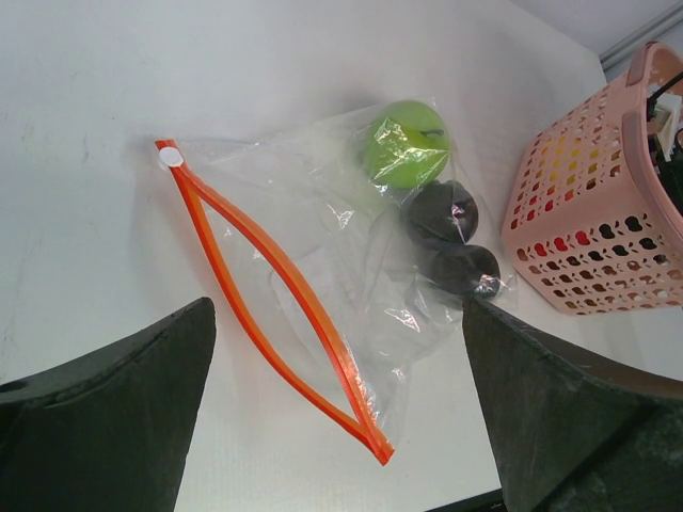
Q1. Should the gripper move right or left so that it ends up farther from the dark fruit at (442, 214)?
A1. left

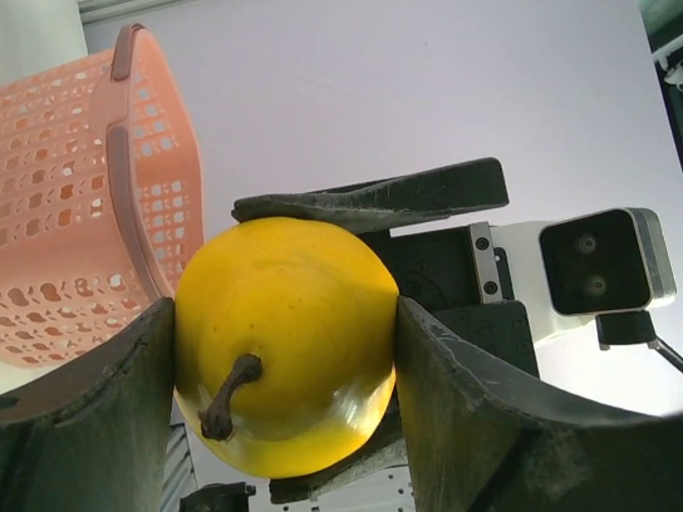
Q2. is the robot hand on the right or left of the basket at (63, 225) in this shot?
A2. right

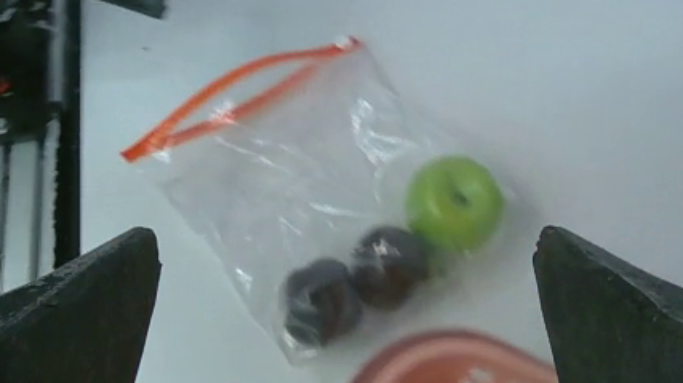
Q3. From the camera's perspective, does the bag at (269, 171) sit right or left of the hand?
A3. left

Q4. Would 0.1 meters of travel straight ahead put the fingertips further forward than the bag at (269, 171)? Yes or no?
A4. no

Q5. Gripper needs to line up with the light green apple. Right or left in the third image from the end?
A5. right

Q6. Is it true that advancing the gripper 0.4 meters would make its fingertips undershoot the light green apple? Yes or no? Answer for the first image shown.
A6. no

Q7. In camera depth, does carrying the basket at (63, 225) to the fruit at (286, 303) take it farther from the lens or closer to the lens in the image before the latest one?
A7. closer

